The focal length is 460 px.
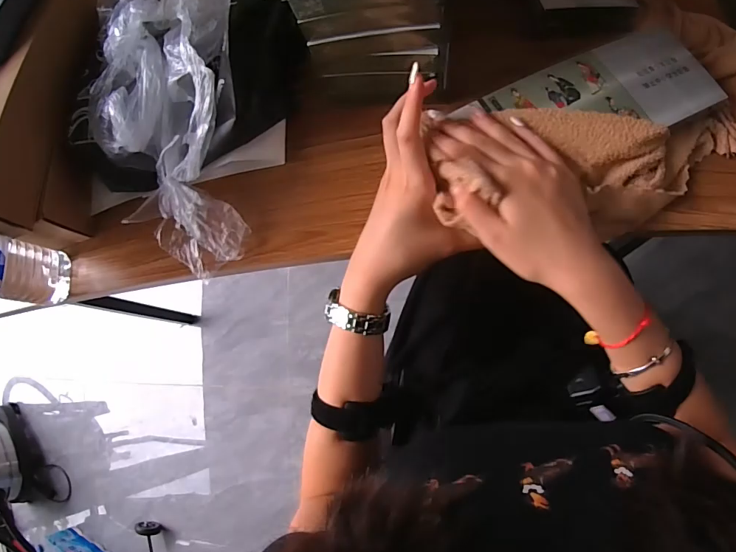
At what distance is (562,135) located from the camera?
0.333m

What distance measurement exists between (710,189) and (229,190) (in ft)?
1.524

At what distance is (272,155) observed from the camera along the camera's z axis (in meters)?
0.412

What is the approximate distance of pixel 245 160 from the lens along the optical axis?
40.6 cm

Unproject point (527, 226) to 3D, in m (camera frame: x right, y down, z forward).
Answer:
(0.106, -0.035, 0.292)

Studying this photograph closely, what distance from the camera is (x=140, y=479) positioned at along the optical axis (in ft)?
4.006

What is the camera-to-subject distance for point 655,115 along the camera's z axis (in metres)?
0.317

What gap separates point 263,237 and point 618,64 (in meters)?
0.364

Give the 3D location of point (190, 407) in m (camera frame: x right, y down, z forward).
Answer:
(-0.533, 0.365, 1.225)

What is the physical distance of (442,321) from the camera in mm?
587

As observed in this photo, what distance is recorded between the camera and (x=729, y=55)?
0.334 meters

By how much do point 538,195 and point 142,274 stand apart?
15.26 inches

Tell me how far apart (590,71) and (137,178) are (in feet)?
1.545

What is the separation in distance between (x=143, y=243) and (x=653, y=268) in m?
1.055

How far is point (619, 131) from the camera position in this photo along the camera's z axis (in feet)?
1.052

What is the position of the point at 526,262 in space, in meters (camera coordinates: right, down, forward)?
(0.107, -0.010, 0.298)

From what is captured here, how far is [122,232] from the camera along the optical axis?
439 mm
